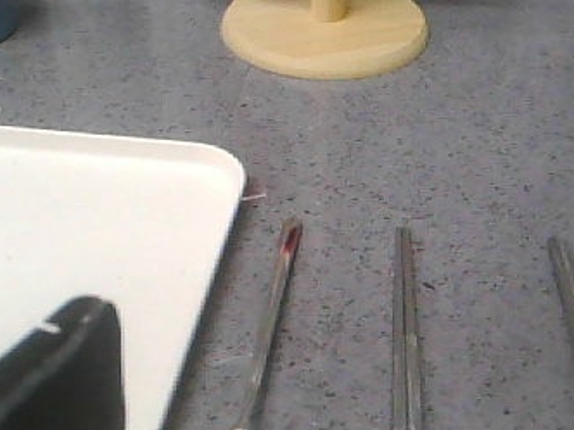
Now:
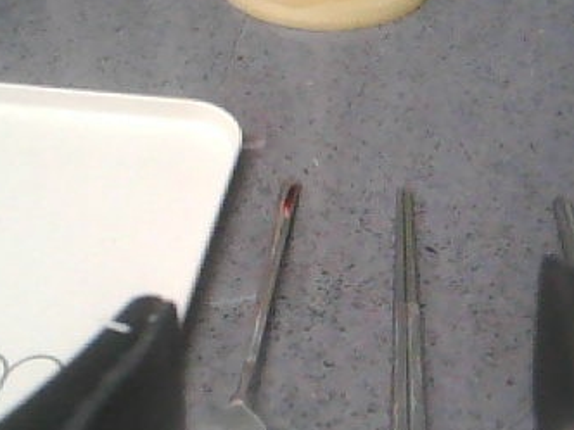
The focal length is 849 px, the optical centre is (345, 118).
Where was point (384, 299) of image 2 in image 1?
[384, 332]
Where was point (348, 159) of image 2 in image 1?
[348, 200]
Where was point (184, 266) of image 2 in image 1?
[188, 301]
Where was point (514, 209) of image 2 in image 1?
[509, 247]
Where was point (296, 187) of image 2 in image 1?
[298, 227]
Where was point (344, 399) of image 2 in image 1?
[345, 428]
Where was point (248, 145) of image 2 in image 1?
[251, 187]
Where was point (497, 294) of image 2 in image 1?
[493, 328]
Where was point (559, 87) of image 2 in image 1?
[552, 132]
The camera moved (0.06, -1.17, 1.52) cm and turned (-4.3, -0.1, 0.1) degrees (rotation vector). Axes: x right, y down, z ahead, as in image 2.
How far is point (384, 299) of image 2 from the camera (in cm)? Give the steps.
Match in image 1: (384, 332)
Lens distortion: small
With the camera's turn undone = (384, 332) rotated by (4.3, 0.1, -0.1) degrees = (385, 265)
Disparity in y = 265 - 299 = -34 px
Pixels from centre = 265 - 118 = 147 px
Depth = (focal length * move down - pixels from centre * move ahead) / disparity = (849 * (-1.17) - 147 * 1.52) / (-34) = (-993.33 - 223.44) / (-34) = -1216.77 / (-34) = 35.8 cm
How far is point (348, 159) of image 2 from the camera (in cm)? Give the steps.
Match in image 1: (348, 200)
Lens distortion: small
With the camera's turn undone = (348, 200) rotated by (4.3, 0.1, -0.1) degrees = (350, 136)
Disparity in y = 136 - 159 = -23 px
Pixels from centre = 136 - 118 = 18 px
Depth = (focal length * move down - pixels from centre * move ahead) / disparity = (849 * (-1.17) - 18 * 1.52) / (-23) = (-993.33 - 27.36) / (-23) = -1020.69 / (-23) = 44.4 cm
